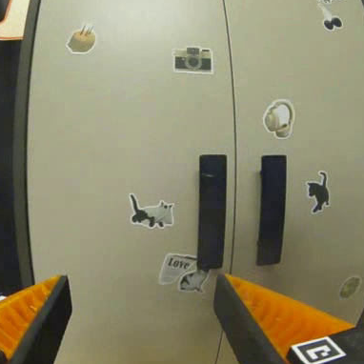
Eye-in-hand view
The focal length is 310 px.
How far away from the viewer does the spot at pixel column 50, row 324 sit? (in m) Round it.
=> About 0.11 m from the camera.
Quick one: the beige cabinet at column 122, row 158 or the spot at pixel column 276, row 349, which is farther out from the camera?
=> The beige cabinet at column 122, row 158 is more distant.
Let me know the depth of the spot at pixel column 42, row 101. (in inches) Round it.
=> Looks like 13 in.
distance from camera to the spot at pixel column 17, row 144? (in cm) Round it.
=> The spot at pixel column 17, row 144 sits about 32 cm away.
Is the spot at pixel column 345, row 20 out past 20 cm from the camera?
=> yes
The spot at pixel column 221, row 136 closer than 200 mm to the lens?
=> no
